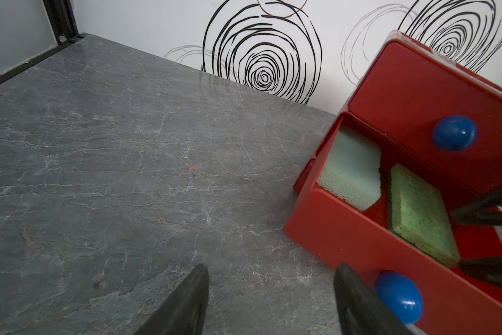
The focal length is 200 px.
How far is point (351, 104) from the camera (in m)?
0.22
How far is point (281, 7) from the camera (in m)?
0.45
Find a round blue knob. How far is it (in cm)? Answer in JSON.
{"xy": [454, 134], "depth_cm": 17.4}
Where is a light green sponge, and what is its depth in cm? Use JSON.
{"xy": [350, 175], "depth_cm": 22.5}
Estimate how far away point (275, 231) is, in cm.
27.0
